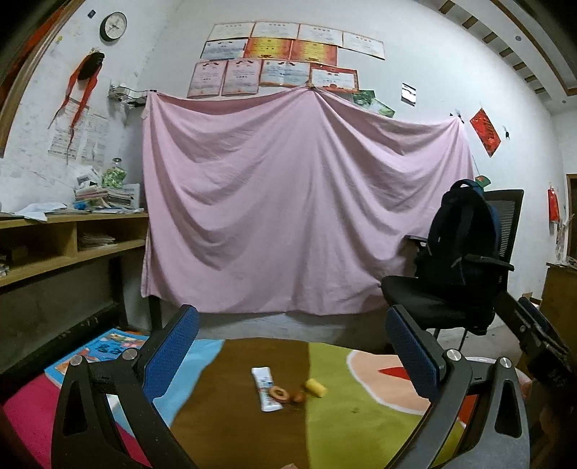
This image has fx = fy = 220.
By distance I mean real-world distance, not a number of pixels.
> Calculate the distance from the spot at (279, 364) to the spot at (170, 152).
roughly 103.0 centimetres
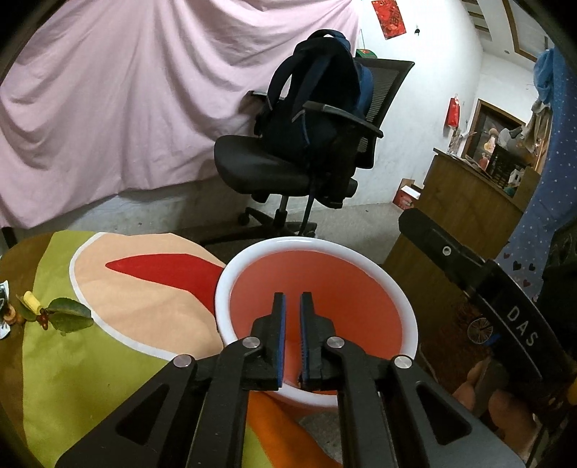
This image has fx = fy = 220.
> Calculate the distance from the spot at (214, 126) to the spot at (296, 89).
roughly 43.3 centimetres
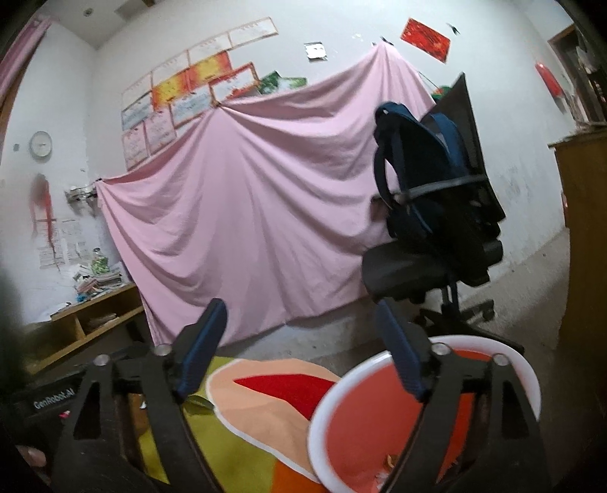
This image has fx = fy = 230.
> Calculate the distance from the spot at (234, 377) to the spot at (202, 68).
roughly 151.1 centimetres
